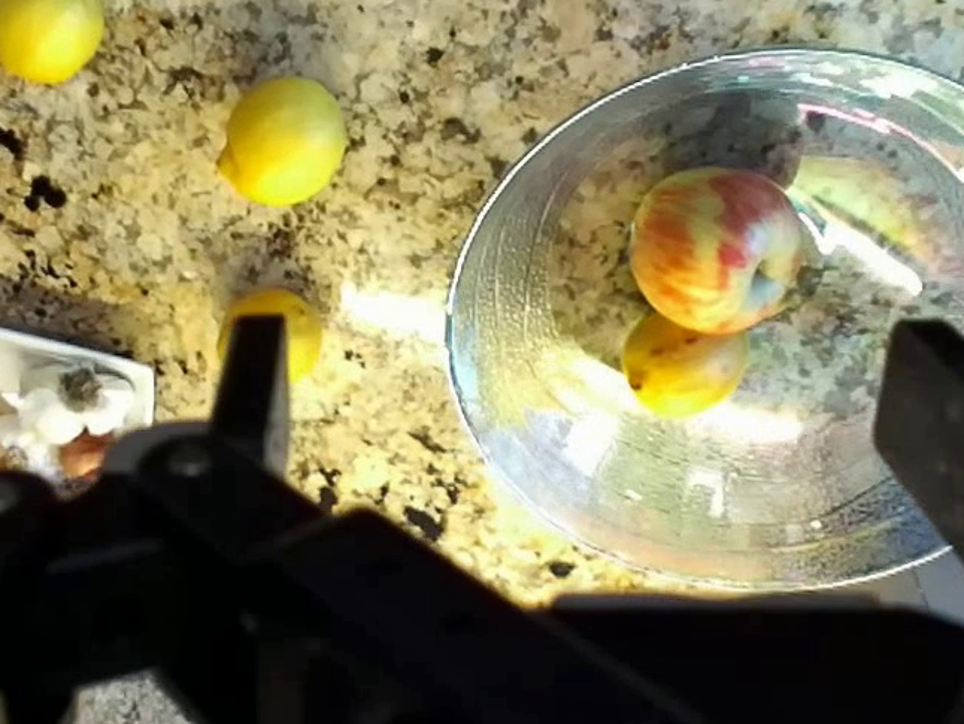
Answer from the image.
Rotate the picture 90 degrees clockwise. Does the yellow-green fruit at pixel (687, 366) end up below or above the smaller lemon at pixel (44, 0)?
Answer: below
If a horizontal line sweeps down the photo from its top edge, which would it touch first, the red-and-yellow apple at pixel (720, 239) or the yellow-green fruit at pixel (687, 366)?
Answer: the red-and-yellow apple
